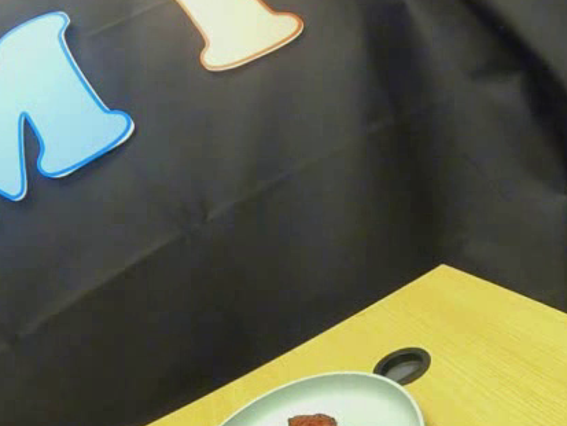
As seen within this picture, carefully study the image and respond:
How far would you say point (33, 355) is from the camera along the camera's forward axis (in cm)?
50.9

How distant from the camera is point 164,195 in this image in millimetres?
570

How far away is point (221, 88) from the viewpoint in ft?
1.947

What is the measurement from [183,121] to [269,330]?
344 mm

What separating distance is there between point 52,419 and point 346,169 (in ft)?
1.900

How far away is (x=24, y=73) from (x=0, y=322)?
15.91 inches

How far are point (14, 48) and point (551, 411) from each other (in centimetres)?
79.1

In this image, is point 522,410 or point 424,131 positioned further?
point 424,131

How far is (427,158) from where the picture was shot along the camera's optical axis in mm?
622

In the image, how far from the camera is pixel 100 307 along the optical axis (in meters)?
0.539

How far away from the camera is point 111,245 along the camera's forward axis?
0.550 meters

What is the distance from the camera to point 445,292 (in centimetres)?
46.2

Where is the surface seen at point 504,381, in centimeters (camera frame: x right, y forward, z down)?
(16.8, 28.0, 13.4)

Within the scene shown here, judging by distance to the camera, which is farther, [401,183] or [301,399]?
[401,183]

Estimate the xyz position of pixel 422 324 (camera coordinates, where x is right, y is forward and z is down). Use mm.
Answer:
(140, 416, 123)

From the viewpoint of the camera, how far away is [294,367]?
443 millimetres

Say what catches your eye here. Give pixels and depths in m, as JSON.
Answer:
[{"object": "pale plate", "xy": [361, 404], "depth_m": 0.311}]

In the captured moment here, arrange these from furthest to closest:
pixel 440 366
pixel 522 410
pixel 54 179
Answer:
pixel 54 179 > pixel 440 366 > pixel 522 410
